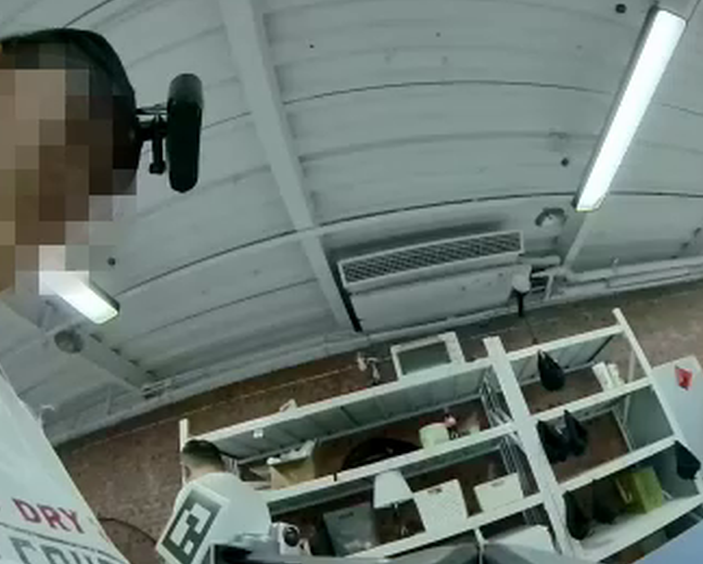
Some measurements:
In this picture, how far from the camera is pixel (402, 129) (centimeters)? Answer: Maybe 176.3 cm.
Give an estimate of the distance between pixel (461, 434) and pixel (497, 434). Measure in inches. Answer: roughly 12.8 in
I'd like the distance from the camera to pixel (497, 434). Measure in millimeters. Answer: That's 1460 mm.
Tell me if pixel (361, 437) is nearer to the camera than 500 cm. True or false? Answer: True.
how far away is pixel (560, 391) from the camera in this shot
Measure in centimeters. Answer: About 203.6 cm from the camera.
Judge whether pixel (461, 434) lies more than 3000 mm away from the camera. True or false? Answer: False.
